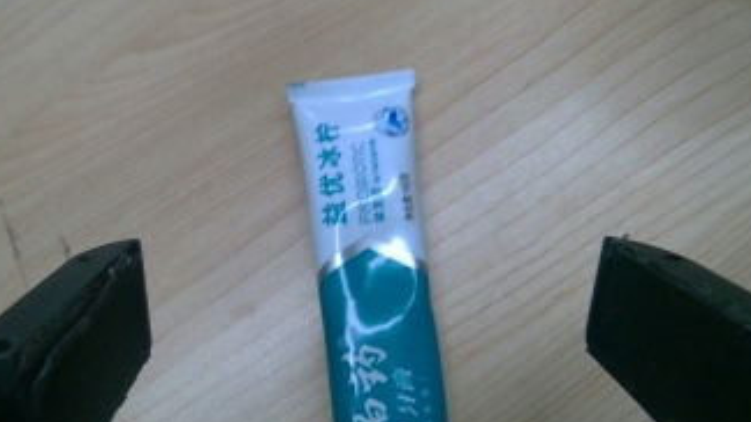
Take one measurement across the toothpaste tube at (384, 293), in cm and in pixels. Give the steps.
Real span: about 3.3 cm
Endpoints: (320, 300), (428, 289)
Span in pixels = sqrt((428 - 320)^2 + (300 - 289)^2) = 109 px
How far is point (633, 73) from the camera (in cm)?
17.1
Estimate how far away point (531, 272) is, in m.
0.16
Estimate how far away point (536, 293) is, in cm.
16.1
